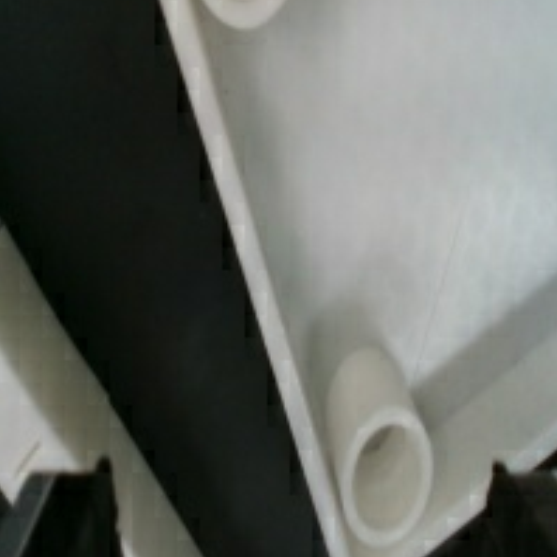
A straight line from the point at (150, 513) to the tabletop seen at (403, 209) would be 4.5 inches long.
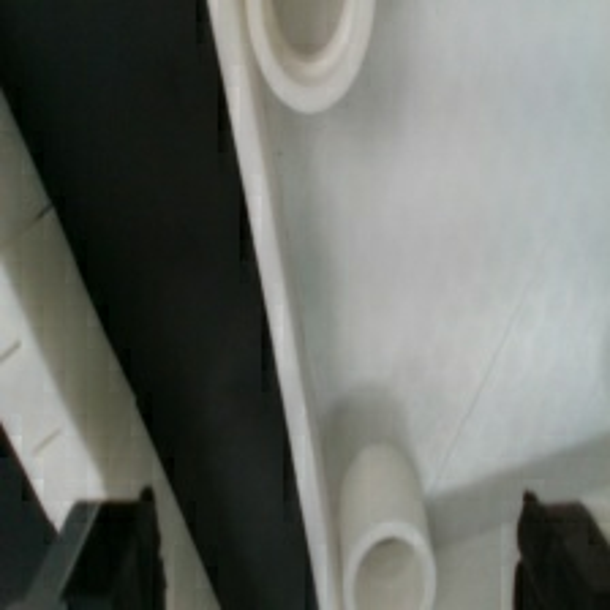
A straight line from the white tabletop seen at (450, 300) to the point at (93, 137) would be 5.1 inches long.
